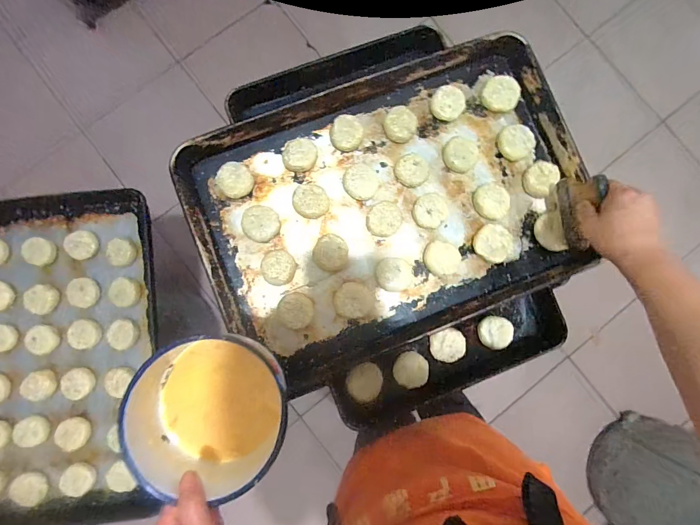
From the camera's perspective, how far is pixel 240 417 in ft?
1.370

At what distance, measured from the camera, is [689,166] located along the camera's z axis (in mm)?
1246

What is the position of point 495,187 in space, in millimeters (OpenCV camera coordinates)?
(238, -123, 600)

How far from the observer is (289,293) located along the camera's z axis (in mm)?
574

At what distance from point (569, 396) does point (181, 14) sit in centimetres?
181.1

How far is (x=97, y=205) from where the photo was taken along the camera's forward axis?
29.23 inches

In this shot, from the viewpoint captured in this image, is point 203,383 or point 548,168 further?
point 548,168

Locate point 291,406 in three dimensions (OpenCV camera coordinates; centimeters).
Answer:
(-18.7, 45.5, 116.5)

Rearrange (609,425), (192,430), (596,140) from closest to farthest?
(192,430), (609,425), (596,140)

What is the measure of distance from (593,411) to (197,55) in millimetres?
1789

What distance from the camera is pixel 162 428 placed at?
39.6cm

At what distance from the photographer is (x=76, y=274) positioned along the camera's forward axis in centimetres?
72.2

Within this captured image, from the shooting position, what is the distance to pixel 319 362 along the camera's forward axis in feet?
1.923

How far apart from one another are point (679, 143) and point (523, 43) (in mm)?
1062

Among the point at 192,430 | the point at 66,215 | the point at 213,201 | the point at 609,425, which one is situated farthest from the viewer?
the point at 609,425

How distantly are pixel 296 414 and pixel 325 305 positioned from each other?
2.425 feet

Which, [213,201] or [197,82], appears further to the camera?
[197,82]

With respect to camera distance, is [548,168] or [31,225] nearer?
[548,168]

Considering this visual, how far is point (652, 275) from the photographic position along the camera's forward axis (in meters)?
0.376

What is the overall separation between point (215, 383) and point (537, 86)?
0.652 meters

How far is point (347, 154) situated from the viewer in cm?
61.7

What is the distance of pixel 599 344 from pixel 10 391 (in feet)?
5.008

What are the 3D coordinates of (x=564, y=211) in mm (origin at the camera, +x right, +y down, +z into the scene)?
(330, -78, 566)
